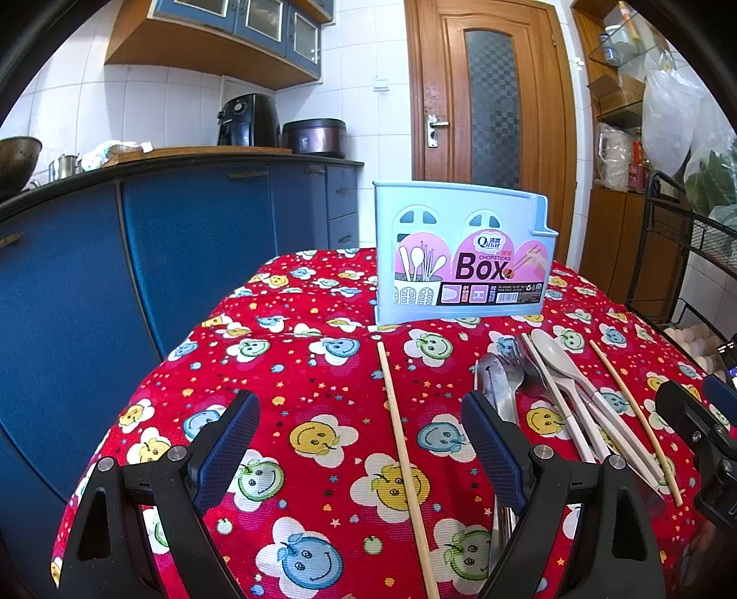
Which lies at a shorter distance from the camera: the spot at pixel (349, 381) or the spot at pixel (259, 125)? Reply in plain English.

The spot at pixel (349, 381), by the look of it.

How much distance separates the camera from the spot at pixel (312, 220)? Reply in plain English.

Looks like 101.1cm.

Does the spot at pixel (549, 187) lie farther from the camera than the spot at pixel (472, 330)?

yes

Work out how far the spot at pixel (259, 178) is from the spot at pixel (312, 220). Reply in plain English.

Looks like 35.3cm.

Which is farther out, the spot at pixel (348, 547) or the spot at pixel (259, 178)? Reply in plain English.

I'd go with the spot at pixel (259, 178).

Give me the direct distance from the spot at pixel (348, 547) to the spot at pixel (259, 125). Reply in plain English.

It comes to 112.8cm.

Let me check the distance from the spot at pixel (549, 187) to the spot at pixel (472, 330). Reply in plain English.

Estimated: 136.4cm.

